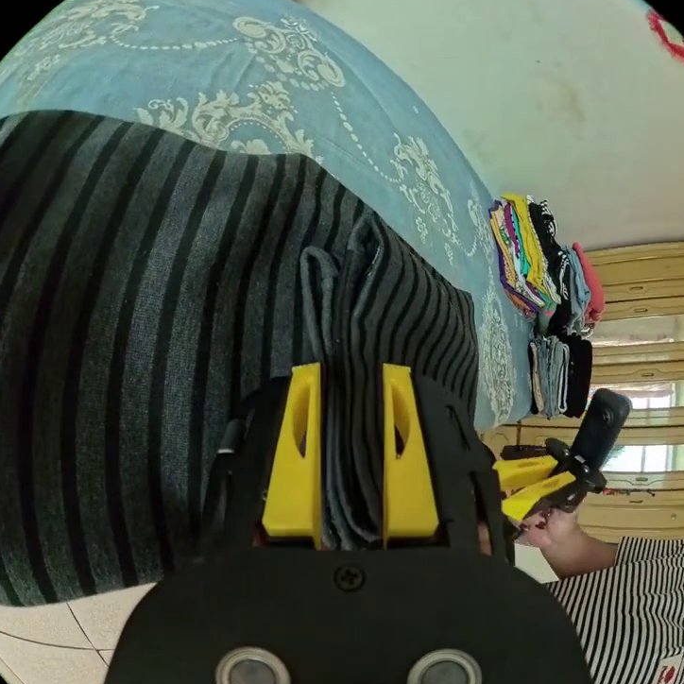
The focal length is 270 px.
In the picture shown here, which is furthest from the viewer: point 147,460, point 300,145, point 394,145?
point 394,145

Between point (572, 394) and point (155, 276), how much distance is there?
7.472 feet

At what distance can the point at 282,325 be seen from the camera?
315mm

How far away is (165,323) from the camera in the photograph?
0.701ft

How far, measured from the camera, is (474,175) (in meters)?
1.33

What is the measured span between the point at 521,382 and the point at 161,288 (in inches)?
71.84

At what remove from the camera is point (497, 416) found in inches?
38.82

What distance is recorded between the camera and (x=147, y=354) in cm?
20.0

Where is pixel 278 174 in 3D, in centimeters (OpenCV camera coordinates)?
(-8.0, -21.5, 30.1)

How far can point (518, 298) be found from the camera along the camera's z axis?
1.38 meters

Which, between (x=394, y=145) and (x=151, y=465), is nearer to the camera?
(x=151, y=465)

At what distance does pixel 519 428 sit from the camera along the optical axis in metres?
2.25

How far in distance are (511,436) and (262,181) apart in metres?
2.95

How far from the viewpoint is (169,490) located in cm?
18.5

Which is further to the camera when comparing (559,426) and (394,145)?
(559,426)

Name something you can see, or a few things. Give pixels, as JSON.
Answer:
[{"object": "blue patterned bed", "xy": [204, 48]}, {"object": "gray striped pants", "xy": [100, 313]}, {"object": "yellow wardrobe", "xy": [667, 388]}]

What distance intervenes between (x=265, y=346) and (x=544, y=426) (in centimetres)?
286.2

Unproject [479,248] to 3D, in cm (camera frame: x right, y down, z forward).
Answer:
(61.7, -43.9, 109.0)
